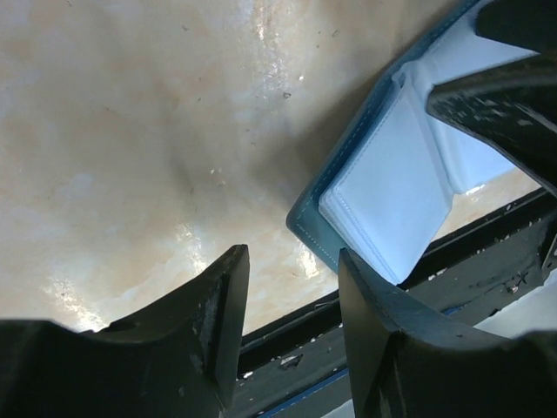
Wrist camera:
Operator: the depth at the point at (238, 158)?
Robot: It's 15.2 cm away.
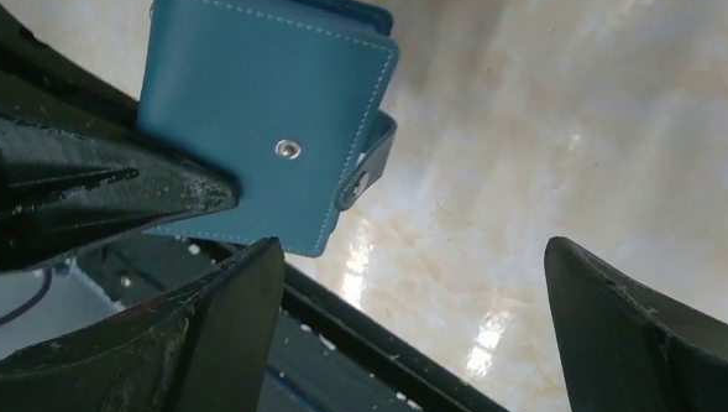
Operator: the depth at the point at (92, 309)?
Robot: It's 54.2 cm away.
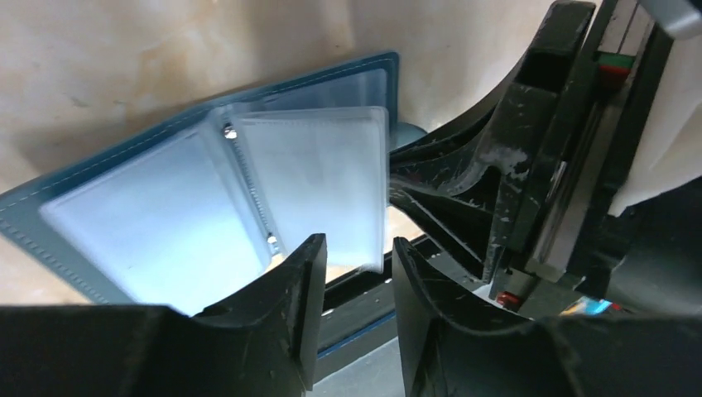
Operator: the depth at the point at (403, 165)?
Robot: It's 15.2 cm away.
